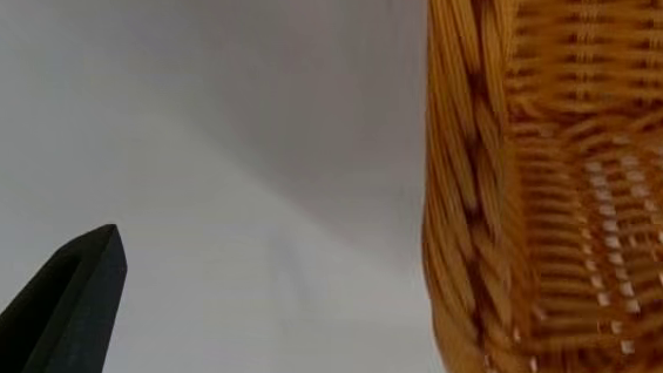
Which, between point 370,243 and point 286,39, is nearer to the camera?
point 286,39

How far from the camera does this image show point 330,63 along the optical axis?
215 mm

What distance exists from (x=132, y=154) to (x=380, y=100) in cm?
7.2

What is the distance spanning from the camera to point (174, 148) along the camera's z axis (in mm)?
218

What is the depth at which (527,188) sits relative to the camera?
0.203m

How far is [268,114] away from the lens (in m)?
0.218

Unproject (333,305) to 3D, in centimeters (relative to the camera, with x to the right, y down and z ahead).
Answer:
(0.1, 4.0, 25.3)

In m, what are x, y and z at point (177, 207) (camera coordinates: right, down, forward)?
(-0.045, 0.006, 0.226)

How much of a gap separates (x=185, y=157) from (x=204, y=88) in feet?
0.069

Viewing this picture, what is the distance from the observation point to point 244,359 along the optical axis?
25.7 centimetres

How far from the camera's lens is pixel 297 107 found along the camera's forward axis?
0.219 metres

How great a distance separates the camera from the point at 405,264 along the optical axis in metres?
0.251

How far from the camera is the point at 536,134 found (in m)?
0.217

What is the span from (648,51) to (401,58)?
0.070m

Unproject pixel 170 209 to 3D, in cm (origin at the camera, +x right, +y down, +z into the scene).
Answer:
(-4.7, 0.7, 22.6)

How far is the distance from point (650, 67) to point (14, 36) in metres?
0.172

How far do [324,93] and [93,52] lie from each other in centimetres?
6.2

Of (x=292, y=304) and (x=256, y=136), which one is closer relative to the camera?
(x=256, y=136)

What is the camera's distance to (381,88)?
22.1cm

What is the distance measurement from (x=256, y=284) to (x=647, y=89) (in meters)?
0.133
